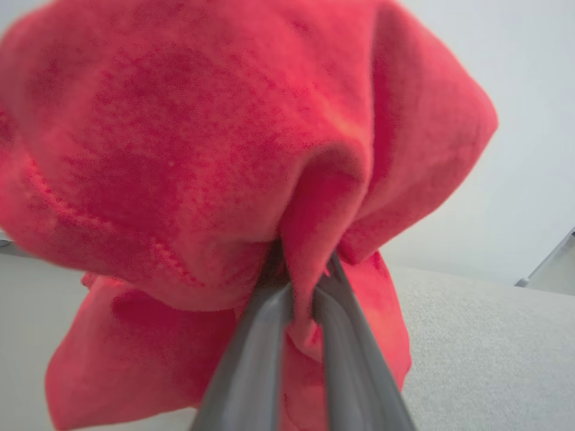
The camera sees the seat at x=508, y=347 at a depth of 40.6cm.
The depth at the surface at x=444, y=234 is 87.0cm.
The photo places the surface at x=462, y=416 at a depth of 28.6cm.
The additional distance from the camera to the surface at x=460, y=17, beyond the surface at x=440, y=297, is 10.3cm.
